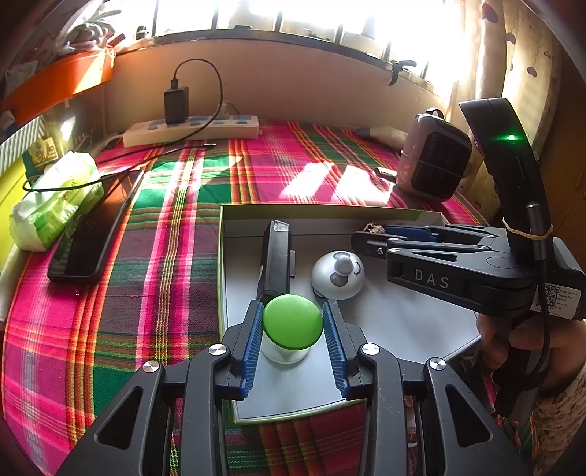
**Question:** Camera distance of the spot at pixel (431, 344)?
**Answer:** 14.7cm

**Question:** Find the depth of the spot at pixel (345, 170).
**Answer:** 32.2cm

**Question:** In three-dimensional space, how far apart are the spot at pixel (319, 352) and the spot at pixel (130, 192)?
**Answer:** 23.8cm

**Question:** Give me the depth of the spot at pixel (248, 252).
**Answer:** 18.0cm

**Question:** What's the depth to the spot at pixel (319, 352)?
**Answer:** 13.4cm

